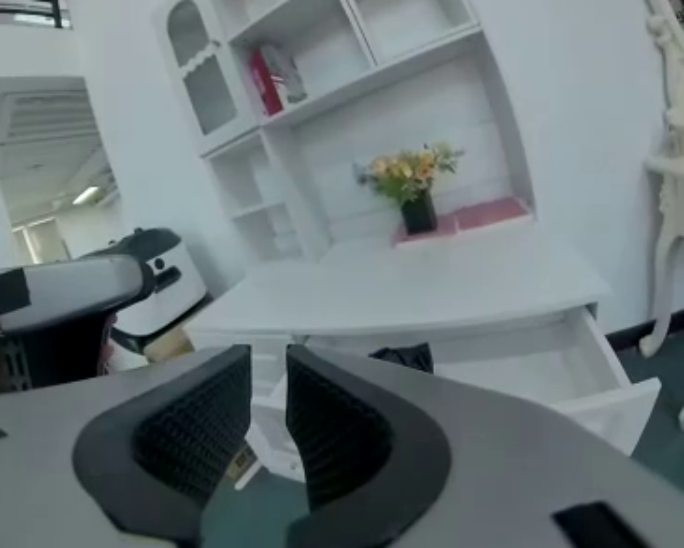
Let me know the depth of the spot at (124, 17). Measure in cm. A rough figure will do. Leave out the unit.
83
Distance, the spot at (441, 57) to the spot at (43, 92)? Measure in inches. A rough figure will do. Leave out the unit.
96
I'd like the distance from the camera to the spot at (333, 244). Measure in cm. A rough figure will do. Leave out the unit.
112
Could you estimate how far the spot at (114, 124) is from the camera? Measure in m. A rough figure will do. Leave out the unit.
1.22
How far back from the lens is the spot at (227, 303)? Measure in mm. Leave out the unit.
858
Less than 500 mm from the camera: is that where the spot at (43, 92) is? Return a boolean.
False
